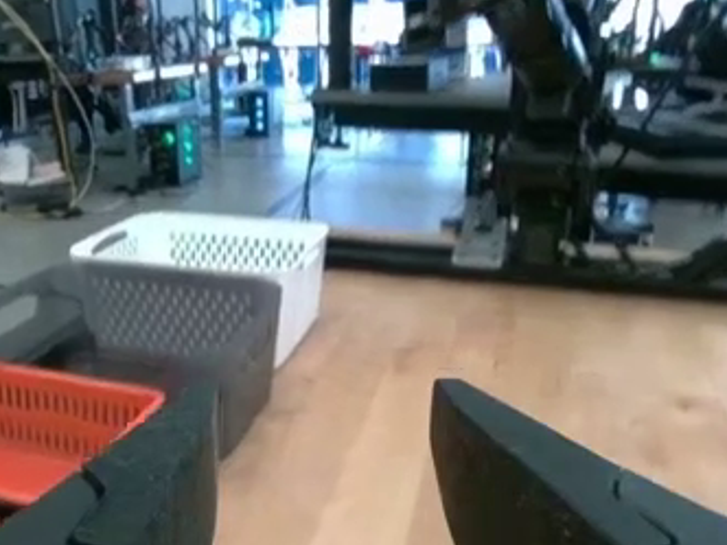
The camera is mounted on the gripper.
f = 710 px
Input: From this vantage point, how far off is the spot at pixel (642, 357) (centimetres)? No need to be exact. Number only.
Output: 60
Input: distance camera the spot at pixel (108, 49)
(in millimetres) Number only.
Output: 4852
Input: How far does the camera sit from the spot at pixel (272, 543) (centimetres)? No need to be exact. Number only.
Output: 37
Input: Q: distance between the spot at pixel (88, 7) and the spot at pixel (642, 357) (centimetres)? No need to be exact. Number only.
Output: 487
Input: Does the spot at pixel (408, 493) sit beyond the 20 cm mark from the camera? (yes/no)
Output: Yes.
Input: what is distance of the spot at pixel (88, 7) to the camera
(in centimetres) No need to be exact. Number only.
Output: 459
